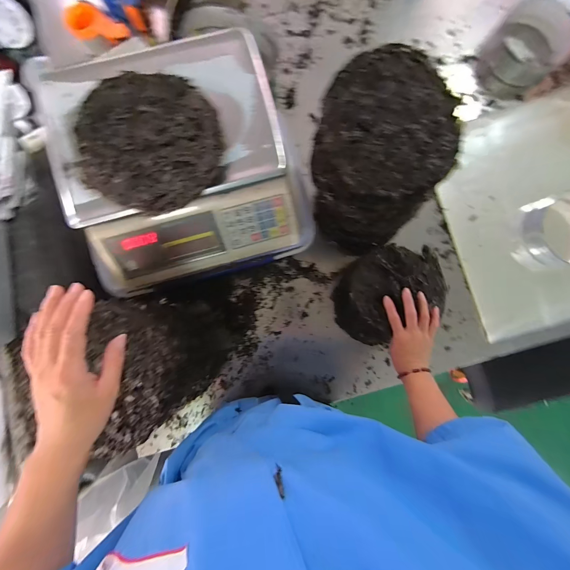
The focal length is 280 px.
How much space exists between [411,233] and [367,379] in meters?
0.39

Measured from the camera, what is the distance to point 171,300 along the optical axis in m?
0.68

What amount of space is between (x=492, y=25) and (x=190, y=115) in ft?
2.80

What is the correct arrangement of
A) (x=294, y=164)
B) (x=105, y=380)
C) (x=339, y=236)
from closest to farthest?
(x=105, y=380) < (x=294, y=164) < (x=339, y=236)

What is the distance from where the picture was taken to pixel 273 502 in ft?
0.70

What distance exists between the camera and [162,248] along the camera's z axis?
1.543ft

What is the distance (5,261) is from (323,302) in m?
0.64

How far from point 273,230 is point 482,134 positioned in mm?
582

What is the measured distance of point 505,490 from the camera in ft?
0.74

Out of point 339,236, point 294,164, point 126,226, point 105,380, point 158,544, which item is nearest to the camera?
point 158,544

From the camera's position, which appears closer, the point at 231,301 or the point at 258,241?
the point at 258,241

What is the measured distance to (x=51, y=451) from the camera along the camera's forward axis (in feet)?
0.83

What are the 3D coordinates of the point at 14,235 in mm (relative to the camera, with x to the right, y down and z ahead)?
(-513, -94, 522)

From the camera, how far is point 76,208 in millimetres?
403

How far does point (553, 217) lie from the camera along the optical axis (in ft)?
2.49

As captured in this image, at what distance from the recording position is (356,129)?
372mm

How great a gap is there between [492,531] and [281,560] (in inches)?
5.99

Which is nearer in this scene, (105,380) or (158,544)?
(158,544)

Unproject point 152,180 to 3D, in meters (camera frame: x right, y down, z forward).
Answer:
(-0.182, -0.143, 0.378)

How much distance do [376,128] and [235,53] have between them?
0.24m

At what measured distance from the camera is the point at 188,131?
385 millimetres

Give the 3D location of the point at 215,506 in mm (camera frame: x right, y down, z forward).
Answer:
(-52, 166, 206)

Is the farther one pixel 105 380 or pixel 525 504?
pixel 105 380
